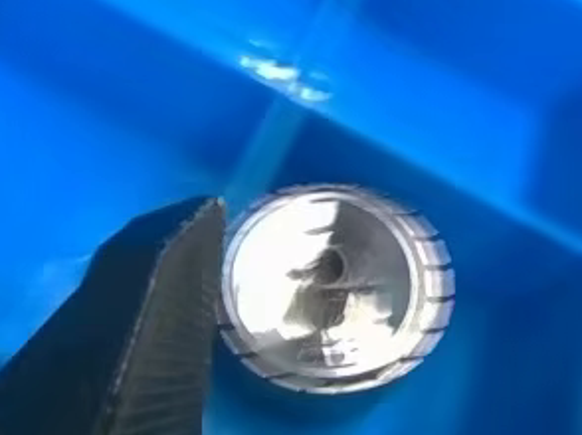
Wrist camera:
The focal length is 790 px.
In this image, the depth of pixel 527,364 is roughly 12.4 cm.
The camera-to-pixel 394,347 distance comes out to 11.8 cm.
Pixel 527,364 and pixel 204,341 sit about 5.8 cm from each other.
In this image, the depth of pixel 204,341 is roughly 9.3 cm.
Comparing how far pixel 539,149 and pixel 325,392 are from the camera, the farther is pixel 539,149.
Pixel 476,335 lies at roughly 13.5 cm from the camera.
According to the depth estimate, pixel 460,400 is 13.2 cm from the camera.
